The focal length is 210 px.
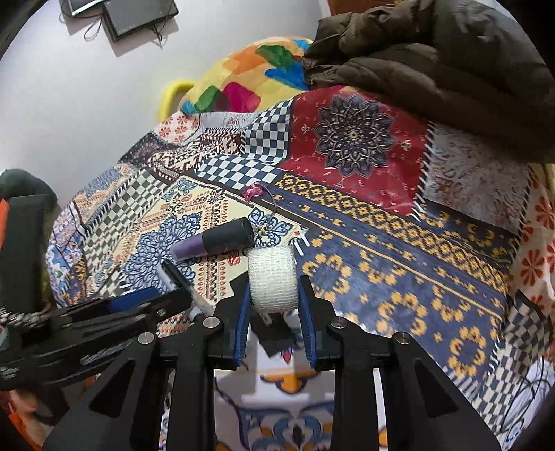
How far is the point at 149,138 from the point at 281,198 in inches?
21.68

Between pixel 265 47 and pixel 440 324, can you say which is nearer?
pixel 440 324

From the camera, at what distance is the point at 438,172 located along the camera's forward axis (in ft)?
0.611

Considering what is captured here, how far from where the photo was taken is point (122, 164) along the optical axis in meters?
0.465

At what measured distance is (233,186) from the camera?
0.261 meters

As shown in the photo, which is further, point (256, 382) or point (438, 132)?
point (438, 132)

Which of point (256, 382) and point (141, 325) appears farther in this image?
point (256, 382)

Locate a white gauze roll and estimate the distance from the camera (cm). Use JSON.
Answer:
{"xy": [273, 280], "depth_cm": 10.6}

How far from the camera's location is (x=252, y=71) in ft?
1.507

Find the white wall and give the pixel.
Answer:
(86, 114)

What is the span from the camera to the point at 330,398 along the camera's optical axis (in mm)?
110

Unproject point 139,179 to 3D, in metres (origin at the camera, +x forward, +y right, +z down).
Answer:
(0.349, -0.254, -0.096)

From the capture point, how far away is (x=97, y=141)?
777 mm

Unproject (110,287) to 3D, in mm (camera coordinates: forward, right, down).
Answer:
(222, -216, 78)

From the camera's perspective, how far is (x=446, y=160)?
6.92 inches

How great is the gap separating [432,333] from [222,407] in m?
0.171

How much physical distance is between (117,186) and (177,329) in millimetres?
354

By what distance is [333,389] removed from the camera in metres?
0.114

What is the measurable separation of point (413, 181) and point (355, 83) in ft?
0.527
